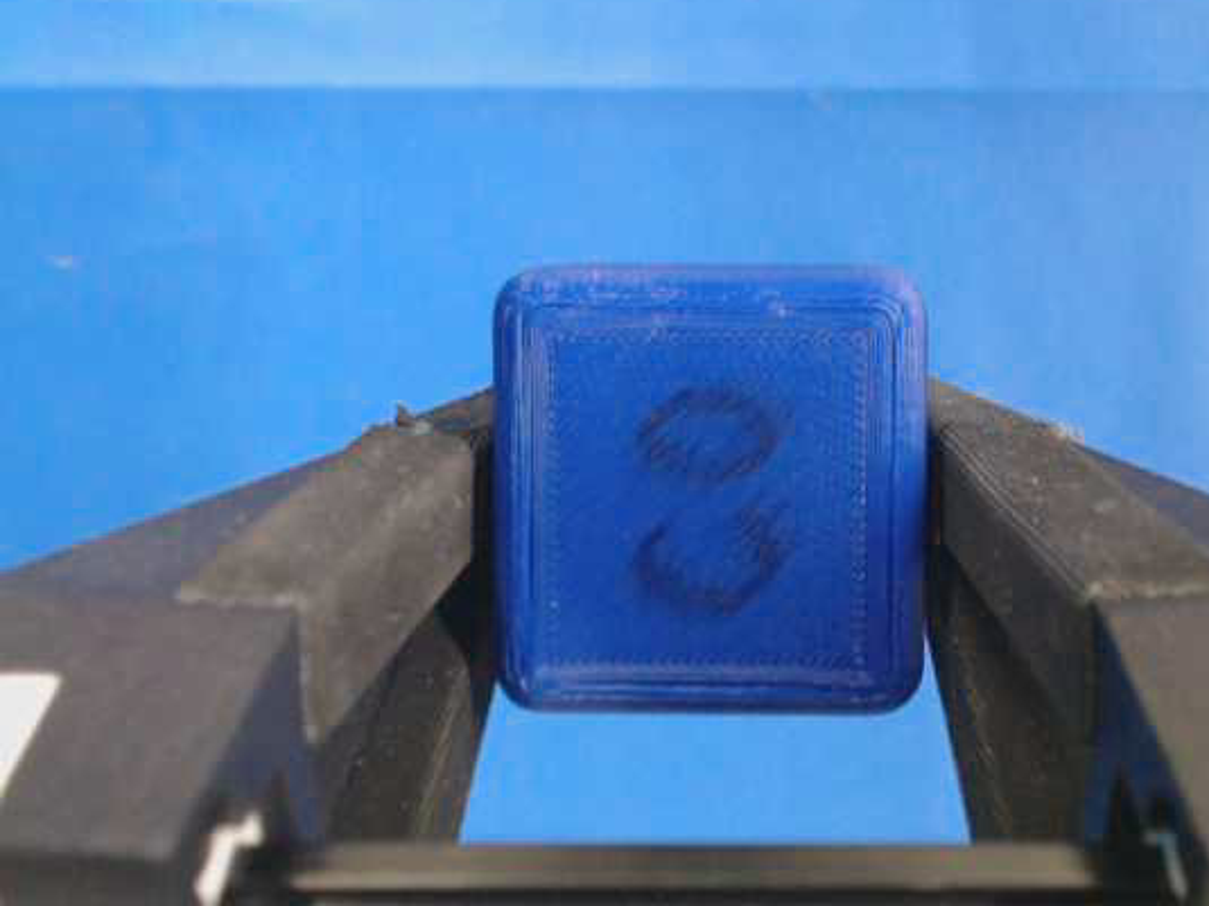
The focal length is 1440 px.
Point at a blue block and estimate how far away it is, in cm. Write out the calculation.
Location: (712, 486)
Opposite edges: (493, 486), (924, 490)
Span in pixels = √((924 − 493)² + (490 − 486)²) = 431 px
Real span ≈ 3.8 cm
Distance = focal length × real span ÷ span in pixels = 1440 × 3.8 ÷ 431 = 12.7 cm
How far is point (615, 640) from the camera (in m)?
0.126
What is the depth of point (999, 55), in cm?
31.0
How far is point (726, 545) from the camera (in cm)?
12.6
